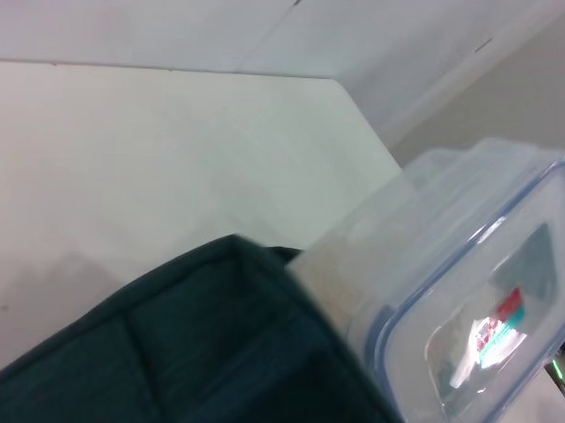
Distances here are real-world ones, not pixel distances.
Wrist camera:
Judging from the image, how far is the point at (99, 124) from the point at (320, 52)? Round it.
36cm
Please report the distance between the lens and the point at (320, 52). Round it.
73cm
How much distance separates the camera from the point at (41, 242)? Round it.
36cm
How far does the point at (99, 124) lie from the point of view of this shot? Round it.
45cm
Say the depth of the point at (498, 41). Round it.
123cm
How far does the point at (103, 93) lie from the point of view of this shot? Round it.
47cm
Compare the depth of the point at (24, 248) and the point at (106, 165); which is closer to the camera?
The point at (24, 248)
